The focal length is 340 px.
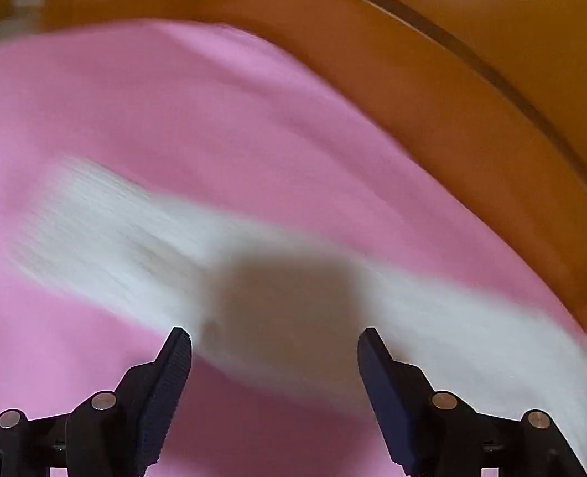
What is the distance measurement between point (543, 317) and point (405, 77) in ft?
1.14

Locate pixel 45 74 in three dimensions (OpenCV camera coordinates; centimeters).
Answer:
(-23.1, -15.8, 23.2)

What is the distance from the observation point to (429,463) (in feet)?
0.21

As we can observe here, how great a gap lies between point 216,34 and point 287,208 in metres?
0.29

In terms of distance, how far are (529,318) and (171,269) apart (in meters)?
0.38

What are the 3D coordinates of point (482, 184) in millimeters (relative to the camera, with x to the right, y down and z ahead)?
(256, -74, 409)

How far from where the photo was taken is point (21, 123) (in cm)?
19.2

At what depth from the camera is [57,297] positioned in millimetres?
146

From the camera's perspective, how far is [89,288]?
15.8cm

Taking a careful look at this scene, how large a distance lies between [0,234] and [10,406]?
101 mm

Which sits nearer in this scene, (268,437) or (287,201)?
(268,437)

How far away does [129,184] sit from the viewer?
0.21 metres

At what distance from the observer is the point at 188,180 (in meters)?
0.23

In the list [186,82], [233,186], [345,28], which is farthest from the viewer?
[345,28]

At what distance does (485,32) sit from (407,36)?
9.6cm

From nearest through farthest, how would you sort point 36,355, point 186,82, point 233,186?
point 36,355
point 233,186
point 186,82

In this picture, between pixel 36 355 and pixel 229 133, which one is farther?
pixel 229 133

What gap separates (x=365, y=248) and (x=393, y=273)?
0.097ft

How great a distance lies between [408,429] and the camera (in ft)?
0.23

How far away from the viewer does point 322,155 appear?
0.32 metres

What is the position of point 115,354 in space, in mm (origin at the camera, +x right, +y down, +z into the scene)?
(-87, 57, 145)

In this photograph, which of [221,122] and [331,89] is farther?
[331,89]

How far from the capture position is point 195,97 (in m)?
0.29
